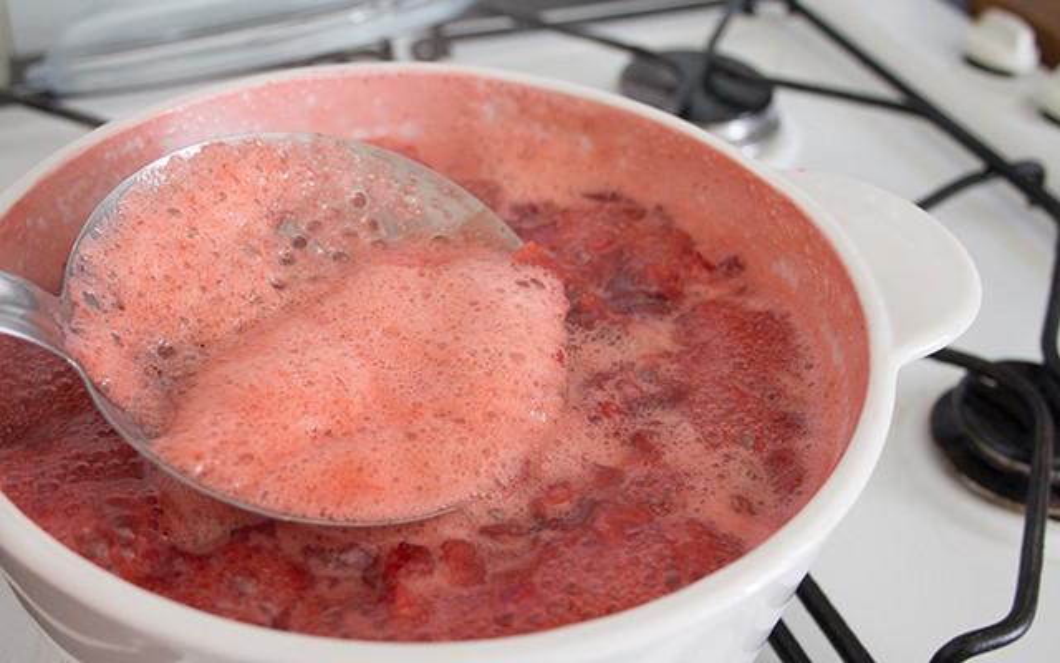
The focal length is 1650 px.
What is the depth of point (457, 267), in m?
0.442
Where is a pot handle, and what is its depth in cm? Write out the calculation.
Position in the image: (903, 261)
Opposite edges: (804, 171), (961, 332)
Size in pixels = sqrt((961 - 804)^2 + (332 - 171)^2) = 225 px
Real size ≈ 5.4 cm
Depth = focal length * real size / size in pixels = 1650 * 5.4 / 225 = 39.6 cm
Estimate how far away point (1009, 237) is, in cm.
54.2
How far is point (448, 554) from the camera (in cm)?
36.9
